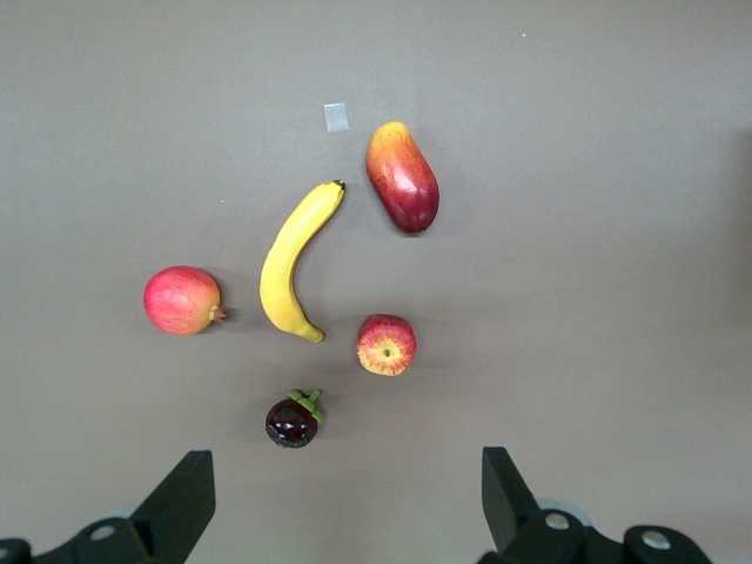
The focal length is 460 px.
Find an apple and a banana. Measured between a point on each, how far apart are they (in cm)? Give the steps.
Apple: at (384, 347), depth ~ 49.8 cm
Banana: at (314, 210), depth ~ 49.3 cm
Difference across the image ~ 16.6 cm
Depth difference = 49.8 - 49.3 = 0.5 cm
Distance = sqrt(difference across the image**2 + depth difference**2) = sqrt(16.6**2 + 0.5**2) = 16.6 cm
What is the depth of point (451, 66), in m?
0.51
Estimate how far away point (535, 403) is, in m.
0.58
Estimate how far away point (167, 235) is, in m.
0.53
